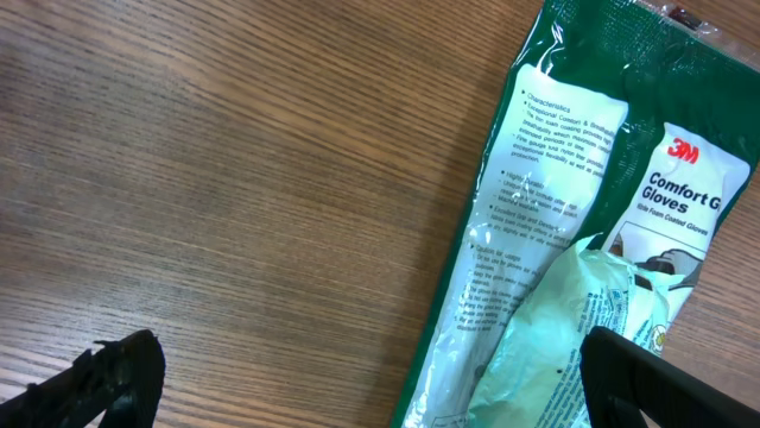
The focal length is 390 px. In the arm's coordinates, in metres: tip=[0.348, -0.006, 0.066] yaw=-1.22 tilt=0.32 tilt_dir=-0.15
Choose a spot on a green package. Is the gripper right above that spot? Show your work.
Green package: pixel (619, 162)
Spot straight below the gripper: (350, 259)
Gap right in the image ≈ 0.115 m
Gap up in the image ≈ 0.044 m
Image right, in the arm's axes = (cos(yaw), sin(yaw)) = (cos(-1.22), sin(-1.22)) = (0.344, -0.939)
Image up, in the arm's axes = (-sin(yaw), cos(yaw)) = (0.939, 0.344)
Move = gap right × image right + gap up × image up = 0.115 × (0.344, -0.939) + 0.044 × (0.939, 0.344) = (0.081, -0.093) m
Target = tip + move = (0.348, -0.006) + (0.081, -0.093) = (0.429, -0.099) m
Length of the move = √(0.081² + (-0.093)²) = 0.123 m
Lined up (within 0.02 m)? 0.123 ≥ 0.02, so no
